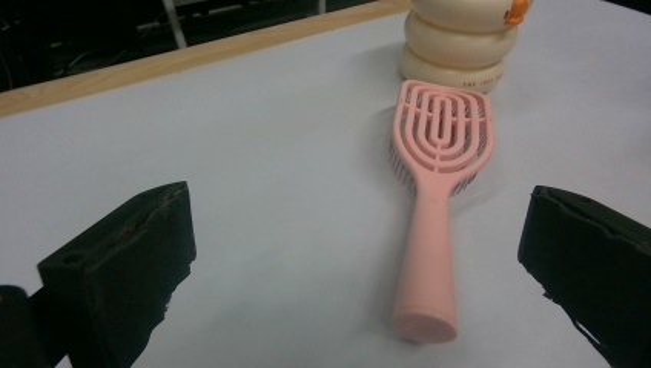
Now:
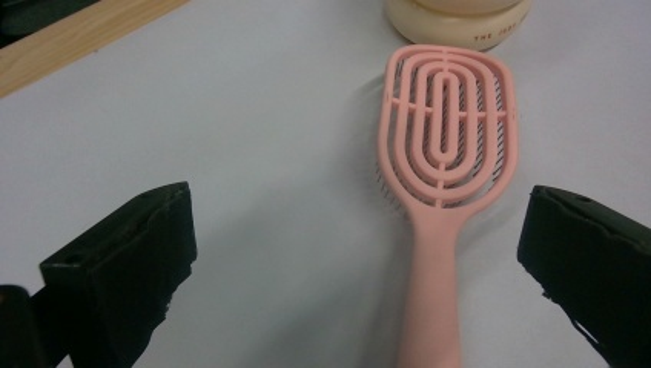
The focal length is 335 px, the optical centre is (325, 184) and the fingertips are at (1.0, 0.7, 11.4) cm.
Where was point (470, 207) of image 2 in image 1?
[459, 173]
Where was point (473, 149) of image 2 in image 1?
[462, 138]
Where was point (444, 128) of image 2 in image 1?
[441, 124]
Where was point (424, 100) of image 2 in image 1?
[427, 108]
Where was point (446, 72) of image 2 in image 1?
[442, 97]
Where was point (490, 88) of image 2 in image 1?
[474, 106]
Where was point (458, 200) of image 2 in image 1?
[450, 168]
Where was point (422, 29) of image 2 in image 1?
[425, 77]
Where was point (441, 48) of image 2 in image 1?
[439, 85]
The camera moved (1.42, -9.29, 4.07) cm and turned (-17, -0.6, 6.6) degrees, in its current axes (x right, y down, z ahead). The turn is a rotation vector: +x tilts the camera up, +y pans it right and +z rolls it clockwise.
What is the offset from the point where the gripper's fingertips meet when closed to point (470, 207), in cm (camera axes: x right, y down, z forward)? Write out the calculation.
Same point in image 1: (459, 173)
Lens distortion: small
Corrected for the turn = (459, 173) rotated by (17, 0.6, -6.6) degrees = (464, 52)
Parallax in y = 52 - 207 = -155 px
Pixels from centre = 52 - 184 = -132 px
Depth = (focal length · move down - pixels from centre · move ahead) / parallax = (335 · (-9.29) - (-132) · 4.07) / (-155) = (-3112.15 - (-537.24)) / (-155) = -2574.91 / (-155) = 16.6 cm
Right of the camera = (x - centre x) · depth / focal length = (470 - 325) · 16.6 / 335 = 7.2 cm
Down from the camera = (y - centre y) · depth / focal length = (207 - 184) · 16.6 / 335 = 1.1 cm
From the fingertips = (right, down, depth) - fingertips = (7.2, 1.1, 16.6) - (1.0, 0.7, 11.4) = (6.2, 0.4, 5.2) cm
If I closed now, would that point be between the fingertips? no
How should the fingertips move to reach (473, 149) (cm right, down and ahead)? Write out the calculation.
Same point in image 1: (462, 138)
Lens distortion: small
Corrected for the turn = (462, 138) rotated by (17, 0.6, -6.6) degrees = (467, 11)
Parallax in y = 11 - 149 = -138 px
Pixels from centre = 11 - 184 = -173 px
Depth = (focal length · move down - pixels from centre · move ahead) / parallax = (335 · (-9.29) - (-173) · 4.07) / (-138) = (-3112.15 - (-704.11)) / (-138) = -2408.04 / (-138) = 17.4 cm
Right of the camera = (x - centre x) · depth / focal length = (473 - 325) · 17.4 / 335 = 7.7 cm
Down from the camera = (y - centre y) · depth / focal length = (149 - 184) · 17.4 / 335 = -1.8 cm
From the fingertips = (right, down, depth) - fingertips = (7.7, -1.8, 17.4) - (1.0, 0.7, 11.4) = (6.7, -2.5, 6.0) cm
If I closed now, would that point be between the fingertips? no
